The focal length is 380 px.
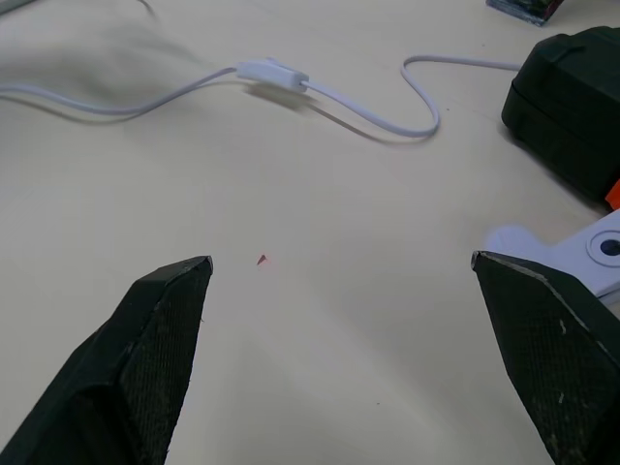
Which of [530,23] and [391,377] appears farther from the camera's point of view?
[530,23]

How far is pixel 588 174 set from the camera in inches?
9.12

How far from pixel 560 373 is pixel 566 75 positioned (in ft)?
0.744

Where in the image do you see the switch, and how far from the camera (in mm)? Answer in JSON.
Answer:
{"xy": [274, 72], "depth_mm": 283}

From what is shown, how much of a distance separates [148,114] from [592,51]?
0.971 feet

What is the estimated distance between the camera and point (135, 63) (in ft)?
1.077

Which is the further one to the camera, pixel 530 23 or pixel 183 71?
pixel 530 23

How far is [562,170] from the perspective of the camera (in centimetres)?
24.7

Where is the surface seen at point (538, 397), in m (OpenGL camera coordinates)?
(0.045, -0.032, -0.073)

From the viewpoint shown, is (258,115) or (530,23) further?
(530,23)

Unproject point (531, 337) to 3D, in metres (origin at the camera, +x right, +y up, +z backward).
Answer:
(0.045, -0.021, -0.076)

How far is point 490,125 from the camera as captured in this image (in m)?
0.293

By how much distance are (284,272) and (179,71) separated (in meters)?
0.225

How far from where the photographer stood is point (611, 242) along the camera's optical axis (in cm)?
17.9

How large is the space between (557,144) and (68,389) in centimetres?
28.4

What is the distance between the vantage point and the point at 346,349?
0.163 m

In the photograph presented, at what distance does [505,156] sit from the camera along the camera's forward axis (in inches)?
10.66

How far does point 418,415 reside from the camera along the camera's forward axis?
0.142m
